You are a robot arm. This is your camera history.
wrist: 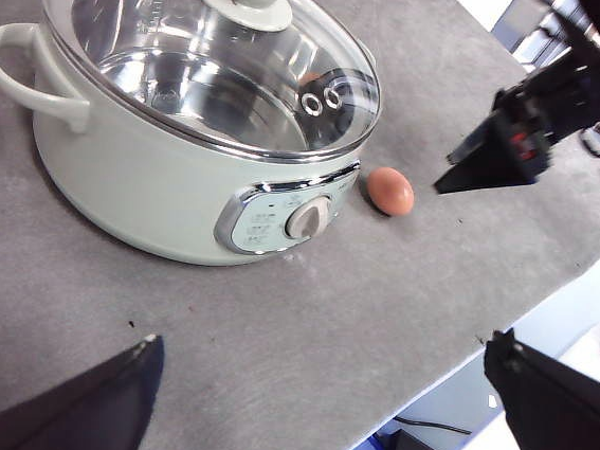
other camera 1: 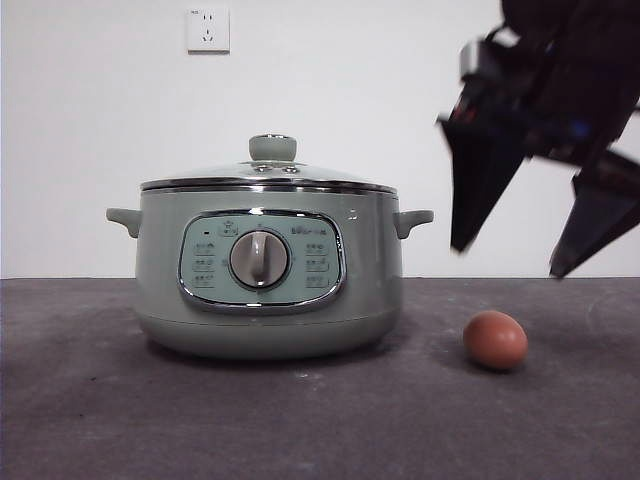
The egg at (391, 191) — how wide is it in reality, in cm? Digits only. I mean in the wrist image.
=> 4.3
